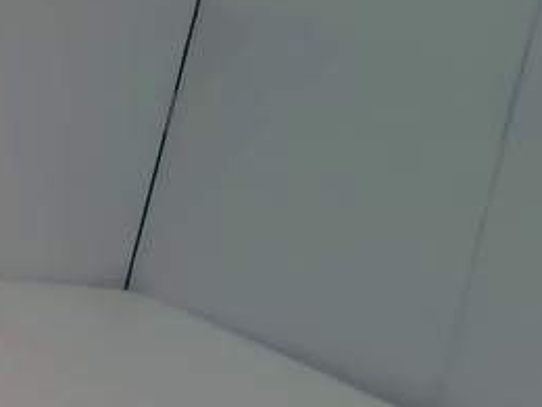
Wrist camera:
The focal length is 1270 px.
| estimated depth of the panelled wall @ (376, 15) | 115.3 cm |
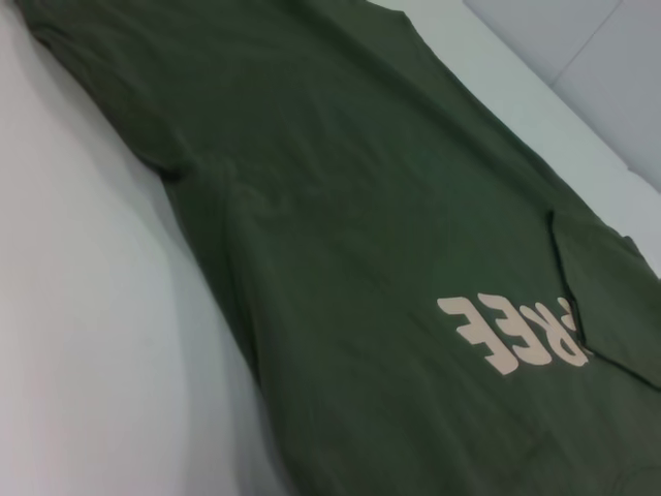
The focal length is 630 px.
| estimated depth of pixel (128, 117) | 30.4 cm |
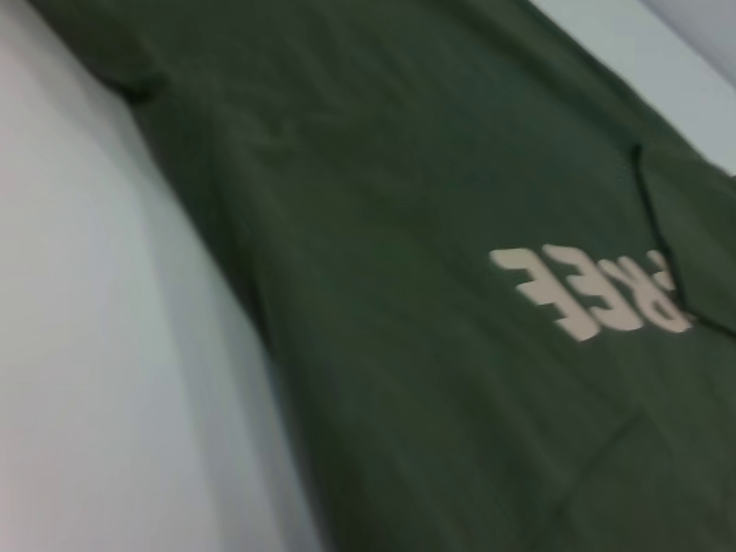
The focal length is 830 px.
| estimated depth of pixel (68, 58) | 31.7 cm |
